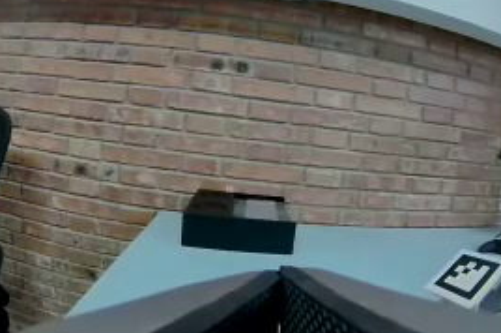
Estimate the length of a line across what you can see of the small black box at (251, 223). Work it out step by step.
True size ≈ 23.6 cm
Edges: (184, 217), (294, 227)
Size in pixels = sqrt((294 - 184)^2 + (227 - 217)^2) = 110 px
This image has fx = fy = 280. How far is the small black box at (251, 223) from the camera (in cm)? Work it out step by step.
Depth = focal length * true size / size in pixels = 280 * 23.6 / 110 = 60.1 cm
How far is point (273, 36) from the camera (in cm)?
78.1
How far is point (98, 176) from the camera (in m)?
0.74
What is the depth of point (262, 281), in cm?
9.9
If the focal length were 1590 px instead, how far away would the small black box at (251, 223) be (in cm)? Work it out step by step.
Depth = focal length * true size / size in pixels = 1590 * 23.6 / 110 = 341.1 cm
